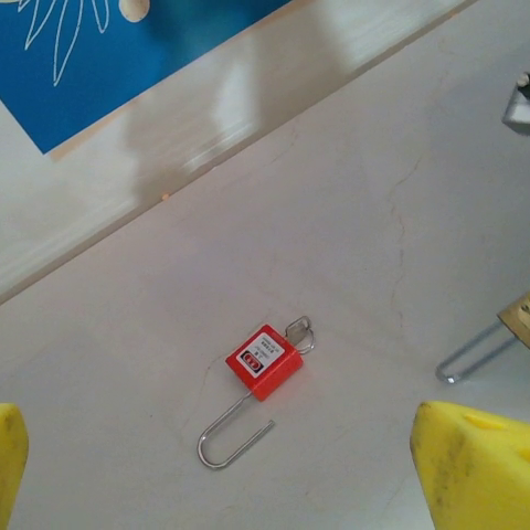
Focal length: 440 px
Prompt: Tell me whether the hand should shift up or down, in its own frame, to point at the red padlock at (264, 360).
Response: down

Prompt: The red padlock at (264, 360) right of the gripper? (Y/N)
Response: Y

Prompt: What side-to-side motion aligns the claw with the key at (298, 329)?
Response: 2.7 inches to the right

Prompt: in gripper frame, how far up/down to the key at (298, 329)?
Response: 5.1 inches down

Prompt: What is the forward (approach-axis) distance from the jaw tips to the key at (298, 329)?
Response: ~8.9 inches

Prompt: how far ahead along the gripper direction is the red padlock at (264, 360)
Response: ~7.5 inches

